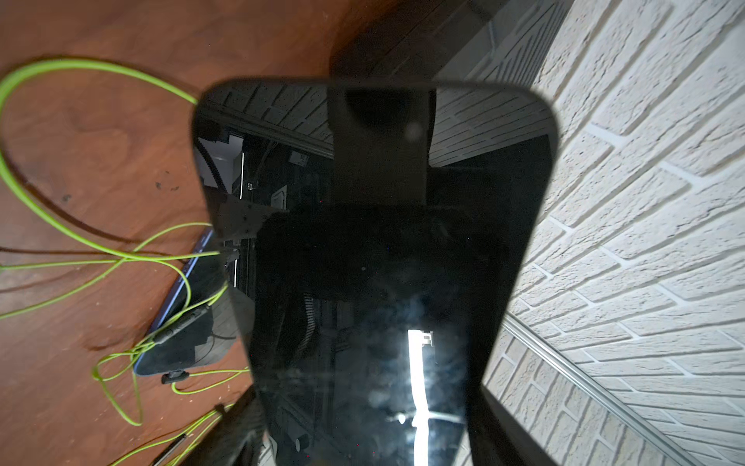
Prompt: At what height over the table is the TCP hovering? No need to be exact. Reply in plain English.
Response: I'd estimate 14 cm.

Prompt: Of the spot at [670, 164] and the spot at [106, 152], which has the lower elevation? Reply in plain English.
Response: The spot at [106, 152] is lower.

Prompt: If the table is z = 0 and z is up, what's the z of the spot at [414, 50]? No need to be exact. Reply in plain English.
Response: It's 5 cm up.

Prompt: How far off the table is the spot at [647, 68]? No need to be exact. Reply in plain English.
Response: It's 18 cm up.

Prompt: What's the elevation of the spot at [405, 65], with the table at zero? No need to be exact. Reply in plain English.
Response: Its height is 6 cm.

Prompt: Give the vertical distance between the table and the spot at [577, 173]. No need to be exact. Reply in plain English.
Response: Its height is 20 cm.

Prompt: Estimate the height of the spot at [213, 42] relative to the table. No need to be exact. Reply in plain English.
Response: It's 0 cm up.

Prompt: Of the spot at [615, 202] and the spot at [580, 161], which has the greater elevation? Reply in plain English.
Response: It's the spot at [615, 202].

